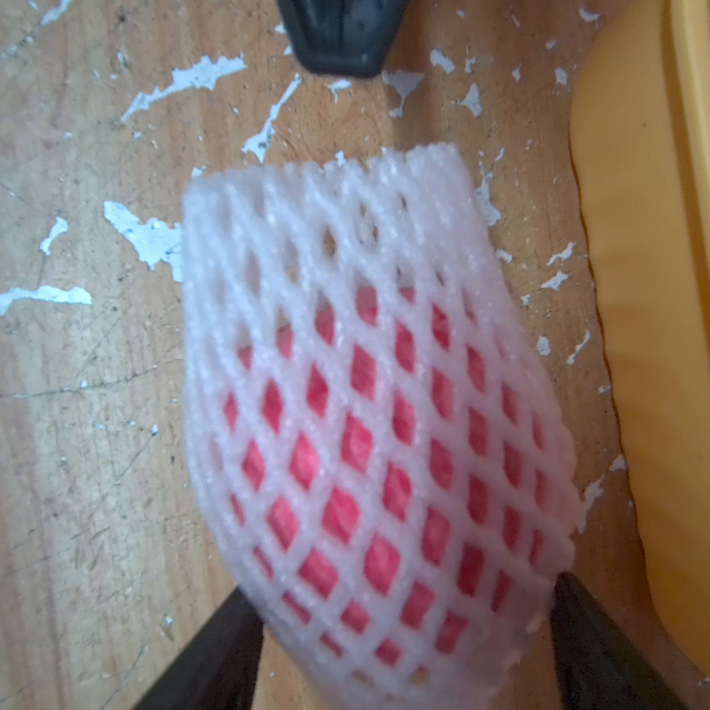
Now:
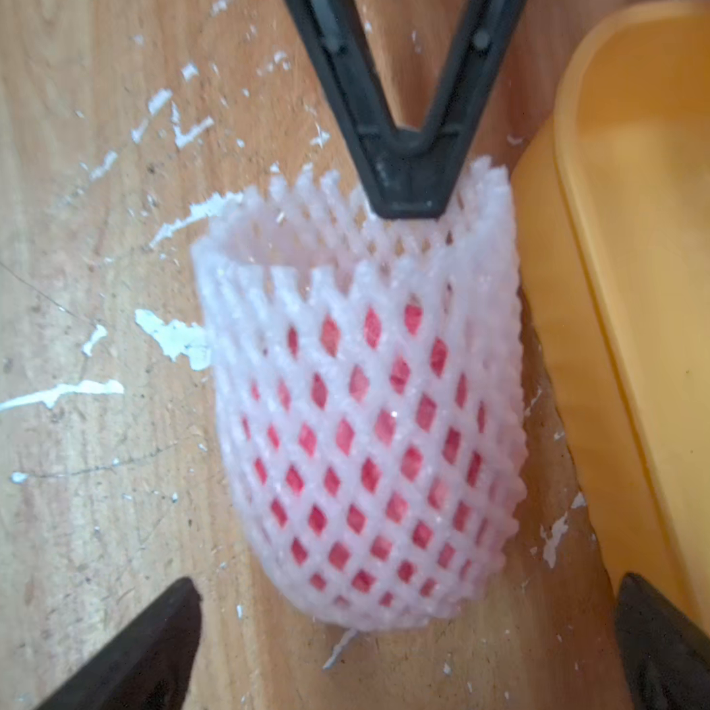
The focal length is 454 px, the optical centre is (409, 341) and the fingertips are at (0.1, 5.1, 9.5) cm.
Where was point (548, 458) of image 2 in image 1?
[587, 413]
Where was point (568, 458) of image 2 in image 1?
[612, 415]
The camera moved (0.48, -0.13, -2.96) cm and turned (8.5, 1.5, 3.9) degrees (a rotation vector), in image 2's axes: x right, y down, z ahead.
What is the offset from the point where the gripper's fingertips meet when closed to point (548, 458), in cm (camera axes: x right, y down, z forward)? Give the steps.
Same point in image 1: (587, 413)
Lens distortion: small
With the camera's turn undone = (587, 413) rotated by (-8.5, -1.5, -3.9) degrees = (586, 471)
Disparity in x = 586 - 548 = 38 px
Pixels from centre = 586 - 409 = 177 px
Depth = (focal length × move right - pixels from centre × move ahead) / disparity = (454 × 0.48 - 177 × (-2.96)) / 38 = (217.92 - (-523.92)) / 38 = 741.84 / 38 = 19.5 cm
Right of the camera ≈ 6.0 cm
Down from the camera ≈ 4.7 cm
Offset = (right, down, depth) - fingertips = (6.0, 4.7, 19.5) - (0.1, 5.1, 9.5) = (5.9, -0.4, 10.0) cm
Between the fingers? no
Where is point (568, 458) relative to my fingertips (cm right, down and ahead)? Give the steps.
Same point in image 1: (612, 415)
Lens distortion: small
With the camera's turn undone = (612, 415) rotated by (-8.5, -1.5, -3.9) degrees = (611, 471)
Disparity in x = 611 - 568 = 43 px
Pixels from centre = 611 - 409 = 202 px
Depth = (focal length × move right - pixels from centre × move ahead) / disparity = (454 × 0.48 - 202 × (-2.96)) / 43 = (217.92 - (-597.92)) / 43 = 815.84 / 43 = 19.0 cm
Right of the camera ≈ 6.6 cm
Down from the camera ≈ 4.5 cm
Offset = (right, down, depth) - fingertips = (6.6, 4.5, 19.0) - (0.1, 5.1, 9.5) = (6.5, -0.6, 9.5) cm
Between the fingers? no
